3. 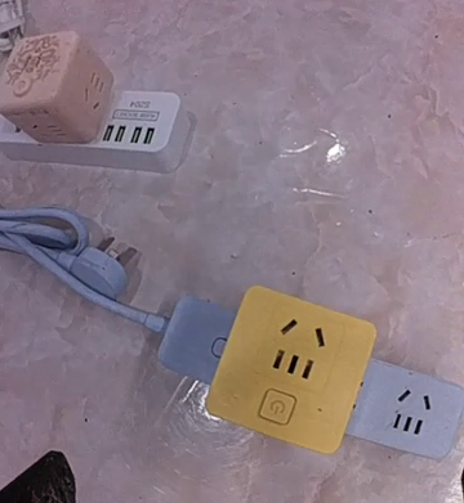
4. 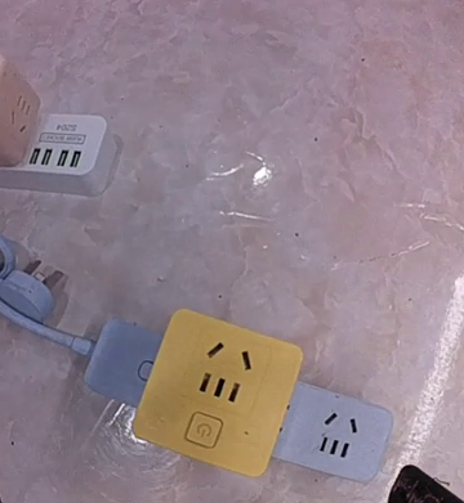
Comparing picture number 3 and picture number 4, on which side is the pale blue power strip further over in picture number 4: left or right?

Left

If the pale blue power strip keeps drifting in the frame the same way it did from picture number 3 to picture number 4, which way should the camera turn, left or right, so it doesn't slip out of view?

Left

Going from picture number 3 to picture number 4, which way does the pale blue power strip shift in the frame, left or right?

Left

